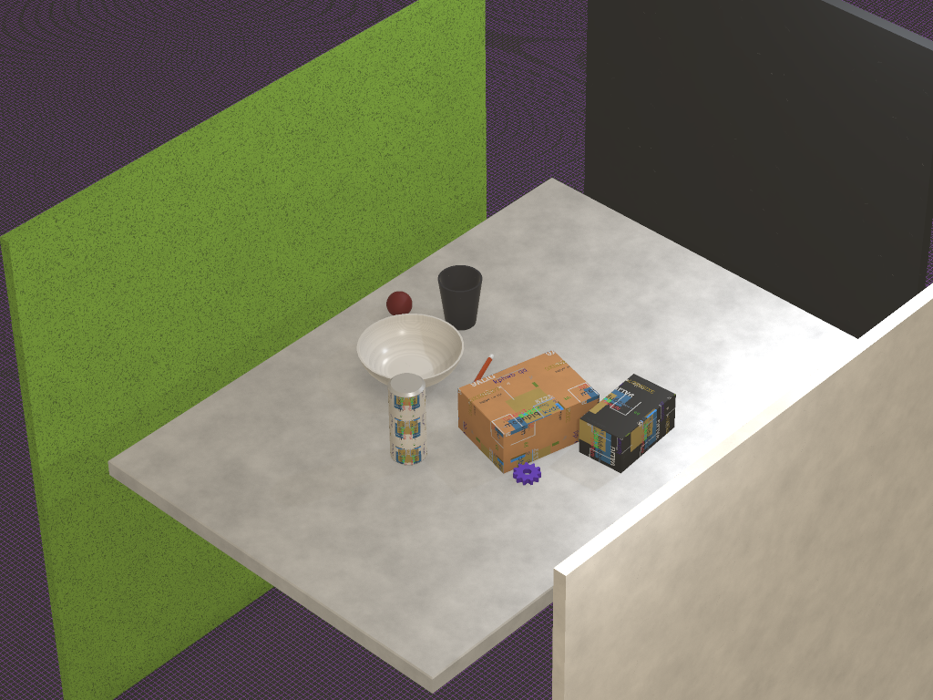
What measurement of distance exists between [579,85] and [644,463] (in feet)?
6.738

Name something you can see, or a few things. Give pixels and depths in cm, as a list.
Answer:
- gear (528, 478): 410.8 cm
- ball (399, 303): 438.5 cm

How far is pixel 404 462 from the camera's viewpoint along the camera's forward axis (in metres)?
4.137

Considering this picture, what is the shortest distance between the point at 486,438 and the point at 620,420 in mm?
194

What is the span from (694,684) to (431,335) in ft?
2.507

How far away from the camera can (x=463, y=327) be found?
4381 millimetres

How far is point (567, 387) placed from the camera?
416.0 centimetres

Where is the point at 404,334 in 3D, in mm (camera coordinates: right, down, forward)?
(-92, -24, 4344)

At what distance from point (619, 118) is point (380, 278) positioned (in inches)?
18.44

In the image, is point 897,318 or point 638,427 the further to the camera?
point 638,427

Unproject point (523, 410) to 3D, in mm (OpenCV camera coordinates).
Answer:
(81, 86, 4121)

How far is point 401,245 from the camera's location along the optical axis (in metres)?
4.740

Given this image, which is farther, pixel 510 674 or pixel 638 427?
pixel 510 674

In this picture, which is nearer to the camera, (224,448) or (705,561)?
(705,561)

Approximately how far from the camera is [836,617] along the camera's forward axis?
13.415 feet

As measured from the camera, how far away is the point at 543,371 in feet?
13.744

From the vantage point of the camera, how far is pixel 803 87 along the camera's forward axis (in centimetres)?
432.4

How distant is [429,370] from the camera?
430.5 cm
